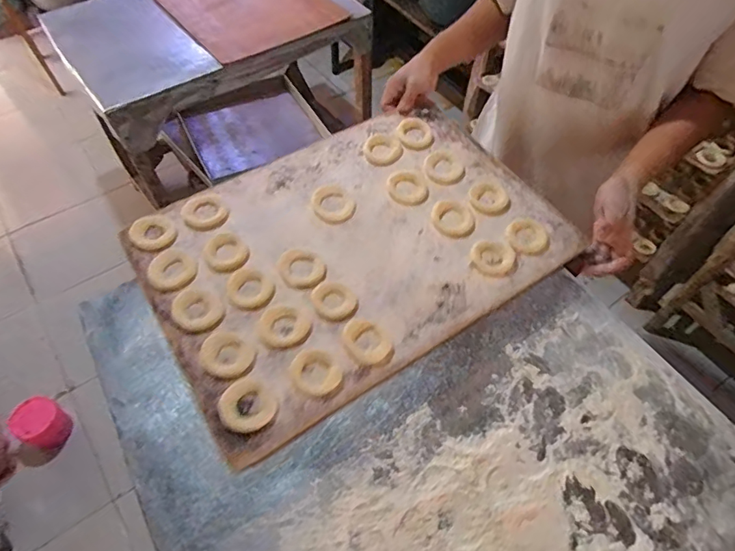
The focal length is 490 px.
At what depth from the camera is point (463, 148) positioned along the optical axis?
0.854 meters

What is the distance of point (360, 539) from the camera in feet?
1.715

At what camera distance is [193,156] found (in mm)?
1935

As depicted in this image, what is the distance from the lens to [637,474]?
56.3cm

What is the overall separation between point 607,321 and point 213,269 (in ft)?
1.856

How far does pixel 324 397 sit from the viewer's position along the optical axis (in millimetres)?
609

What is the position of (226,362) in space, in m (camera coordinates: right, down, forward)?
(-0.183, 0.114, 0.630)

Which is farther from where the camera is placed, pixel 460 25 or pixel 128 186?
pixel 128 186

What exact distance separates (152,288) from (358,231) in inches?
12.23

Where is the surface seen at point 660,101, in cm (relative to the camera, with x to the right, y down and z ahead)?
(47.3, -28.1, 78.3)

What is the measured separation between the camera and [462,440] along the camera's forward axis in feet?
1.909

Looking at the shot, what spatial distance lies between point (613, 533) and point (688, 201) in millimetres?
1256

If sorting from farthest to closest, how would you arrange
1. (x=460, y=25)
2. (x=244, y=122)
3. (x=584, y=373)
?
(x=244, y=122) → (x=460, y=25) → (x=584, y=373)

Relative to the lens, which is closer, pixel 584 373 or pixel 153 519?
pixel 153 519

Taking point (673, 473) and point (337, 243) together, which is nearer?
point (673, 473)

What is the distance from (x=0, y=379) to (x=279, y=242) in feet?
4.690

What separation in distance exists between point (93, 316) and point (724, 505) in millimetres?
817

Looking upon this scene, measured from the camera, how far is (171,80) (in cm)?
133.8

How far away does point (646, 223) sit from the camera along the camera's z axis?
1627 mm

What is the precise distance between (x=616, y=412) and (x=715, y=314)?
117.4cm

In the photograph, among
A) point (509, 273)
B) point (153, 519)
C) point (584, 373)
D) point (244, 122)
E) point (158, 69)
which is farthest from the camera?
point (244, 122)

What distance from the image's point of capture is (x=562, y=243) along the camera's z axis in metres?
0.736

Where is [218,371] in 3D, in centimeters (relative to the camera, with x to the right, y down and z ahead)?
(-19.2, 12.4, 62.4)
